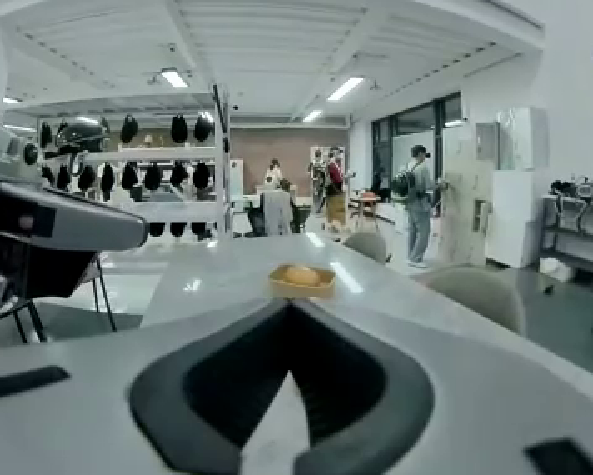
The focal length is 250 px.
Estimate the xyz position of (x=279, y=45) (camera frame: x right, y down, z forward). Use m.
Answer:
(-0.212, -2.279, 2.423)

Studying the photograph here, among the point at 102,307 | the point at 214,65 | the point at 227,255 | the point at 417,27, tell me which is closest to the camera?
the point at 227,255

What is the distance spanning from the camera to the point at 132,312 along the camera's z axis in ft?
5.603

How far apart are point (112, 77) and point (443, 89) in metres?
5.256

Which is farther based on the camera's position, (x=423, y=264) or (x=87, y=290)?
(x=423, y=264)

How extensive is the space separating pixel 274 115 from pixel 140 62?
8.553 feet

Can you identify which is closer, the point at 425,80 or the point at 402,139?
the point at 425,80

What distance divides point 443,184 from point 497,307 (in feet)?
10.026

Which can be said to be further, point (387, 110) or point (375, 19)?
point (387, 110)

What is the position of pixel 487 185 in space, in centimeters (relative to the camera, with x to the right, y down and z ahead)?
(214.9, -47.1, 238.5)

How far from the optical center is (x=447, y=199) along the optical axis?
10.002 feet

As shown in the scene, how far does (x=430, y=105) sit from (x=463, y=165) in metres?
1.966

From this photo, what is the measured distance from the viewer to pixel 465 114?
9.370ft

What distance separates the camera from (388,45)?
7.839ft

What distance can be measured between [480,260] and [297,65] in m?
3.522

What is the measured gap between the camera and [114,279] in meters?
2.133

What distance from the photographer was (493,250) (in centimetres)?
236.9

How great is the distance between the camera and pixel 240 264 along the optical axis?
85.1cm

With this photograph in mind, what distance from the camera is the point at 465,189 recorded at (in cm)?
269.9

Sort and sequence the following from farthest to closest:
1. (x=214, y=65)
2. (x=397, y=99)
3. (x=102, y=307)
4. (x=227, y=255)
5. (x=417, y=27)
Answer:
(x=397, y=99) > (x=214, y=65) > (x=417, y=27) > (x=102, y=307) > (x=227, y=255)

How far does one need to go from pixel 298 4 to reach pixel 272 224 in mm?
2053

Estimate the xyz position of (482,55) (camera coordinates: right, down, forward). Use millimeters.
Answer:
(2471, -2183, 2219)

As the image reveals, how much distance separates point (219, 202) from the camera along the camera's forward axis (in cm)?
153.8
